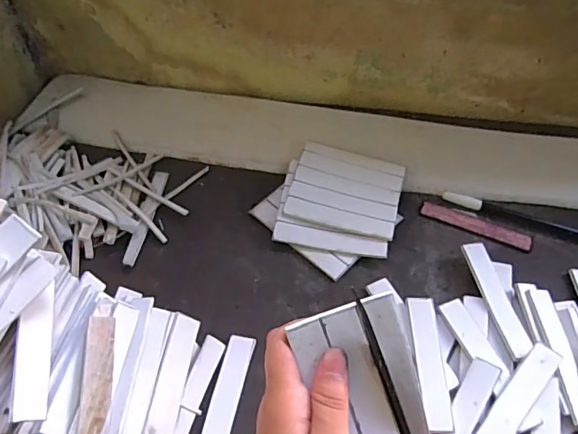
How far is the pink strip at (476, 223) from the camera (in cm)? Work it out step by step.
Edges: (421, 206), (532, 245)
Physical span ~ 11.7 cm
Span in the image = sqrt((532 - 421)**2 + (245 - 206)**2) = 118 px
Focal length ~ 470 px
Depth = focal length * physical span / span in the image = 470 * 11.7 / 118 = 46.6 cm
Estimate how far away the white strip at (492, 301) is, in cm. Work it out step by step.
Edges: (468, 243), (524, 356)
Physical span ~ 11.0 cm
Span in the image = sqrt((524 - 468)**2 + (356 - 243)**2) = 126 px
Depth = focal length * physical span / span in the image = 470 * 11.0 / 126 = 41.0 cm
